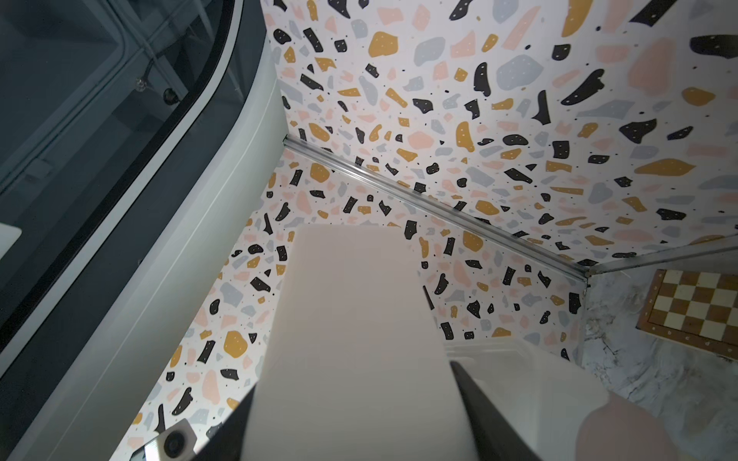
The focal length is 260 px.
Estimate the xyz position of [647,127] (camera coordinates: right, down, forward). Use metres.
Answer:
(0.420, -0.140, 0.380)

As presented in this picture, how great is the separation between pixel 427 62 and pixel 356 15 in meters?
0.138

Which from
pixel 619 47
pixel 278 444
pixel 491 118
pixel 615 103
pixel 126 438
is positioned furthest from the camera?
pixel 126 438

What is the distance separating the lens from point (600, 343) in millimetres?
591

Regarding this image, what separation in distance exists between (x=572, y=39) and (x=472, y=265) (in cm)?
53.2

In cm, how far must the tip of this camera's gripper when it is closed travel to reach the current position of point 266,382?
3.9

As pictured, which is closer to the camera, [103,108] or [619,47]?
[619,47]

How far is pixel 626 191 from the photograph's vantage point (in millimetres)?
480

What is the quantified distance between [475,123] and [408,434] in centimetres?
53.5

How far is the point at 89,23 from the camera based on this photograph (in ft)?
4.643

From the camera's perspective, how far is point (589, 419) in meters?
0.131

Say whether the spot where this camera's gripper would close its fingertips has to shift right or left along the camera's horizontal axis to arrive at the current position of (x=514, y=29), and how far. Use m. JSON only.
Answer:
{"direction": "right", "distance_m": 0.206}

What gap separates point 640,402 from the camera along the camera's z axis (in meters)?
0.478

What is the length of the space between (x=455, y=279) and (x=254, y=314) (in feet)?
1.844

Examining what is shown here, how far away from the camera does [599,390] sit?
14.1cm

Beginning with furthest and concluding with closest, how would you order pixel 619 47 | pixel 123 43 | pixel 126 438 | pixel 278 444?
pixel 123 43 → pixel 126 438 → pixel 619 47 → pixel 278 444

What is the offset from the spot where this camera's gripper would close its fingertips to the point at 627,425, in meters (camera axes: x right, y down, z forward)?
(0.137, 0.045, 0.040)

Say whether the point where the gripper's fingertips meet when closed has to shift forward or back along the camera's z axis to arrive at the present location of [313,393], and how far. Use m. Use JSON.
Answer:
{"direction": "back", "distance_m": 0.026}

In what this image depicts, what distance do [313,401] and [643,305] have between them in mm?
768

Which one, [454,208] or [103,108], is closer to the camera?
[454,208]

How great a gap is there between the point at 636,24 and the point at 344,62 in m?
0.419

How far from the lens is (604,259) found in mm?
671

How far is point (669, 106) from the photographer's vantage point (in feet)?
1.142

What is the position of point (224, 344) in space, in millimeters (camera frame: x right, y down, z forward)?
(-358, 276, 665)

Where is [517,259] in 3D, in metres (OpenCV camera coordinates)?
(0.455, 0.083, 0.760)

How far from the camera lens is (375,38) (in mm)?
442

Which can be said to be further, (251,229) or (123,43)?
(123,43)
